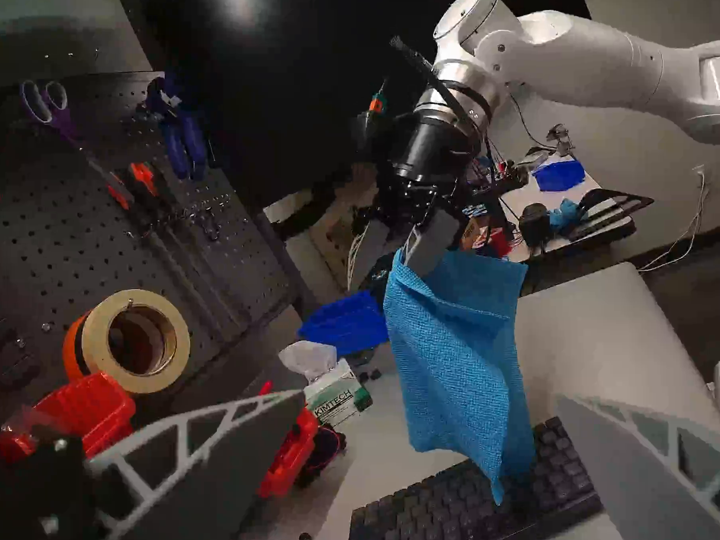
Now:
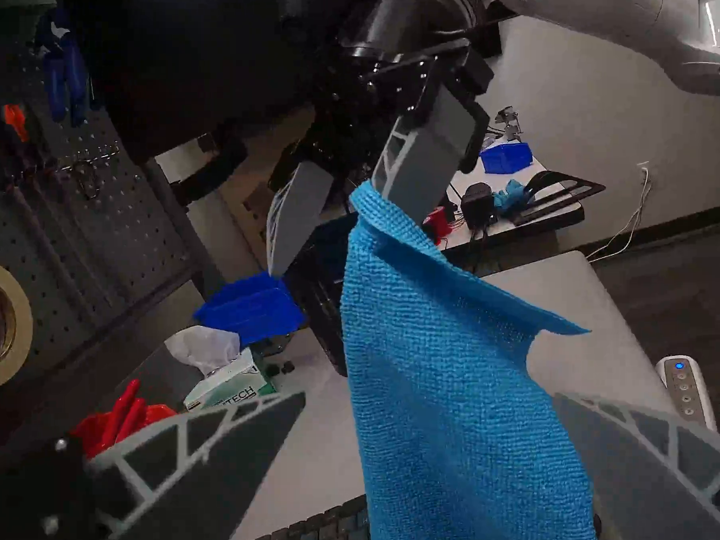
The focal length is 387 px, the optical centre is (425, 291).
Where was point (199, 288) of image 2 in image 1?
[297, 310]
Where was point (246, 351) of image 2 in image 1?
[342, 361]
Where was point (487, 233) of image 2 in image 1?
[544, 250]
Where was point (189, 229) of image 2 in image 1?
[288, 261]
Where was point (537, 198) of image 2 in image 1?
[590, 214]
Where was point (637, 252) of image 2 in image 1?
[698, 256]
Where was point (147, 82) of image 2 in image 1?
[260, 147]
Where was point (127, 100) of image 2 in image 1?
[245, 162]
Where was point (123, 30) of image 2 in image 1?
[235, 104]
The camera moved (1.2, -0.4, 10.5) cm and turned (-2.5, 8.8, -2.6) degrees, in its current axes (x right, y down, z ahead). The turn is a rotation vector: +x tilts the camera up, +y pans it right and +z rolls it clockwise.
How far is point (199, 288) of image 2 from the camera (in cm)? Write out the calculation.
In image 1: (297, 310)
Lens distortion: too large to triangulate
Depth ≈ 68.8 cm
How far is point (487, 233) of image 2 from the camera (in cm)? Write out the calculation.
In image 1: (544, 250)
Lens distortion: small
Corrected for the turn = (544, 250) rotated by (2.5, -8.8, 2.6) degrees = (484, 238)
Parallax in y = 238 − 233 = 5 px, too small to triangulate
Depth ≈ 86.4 cm
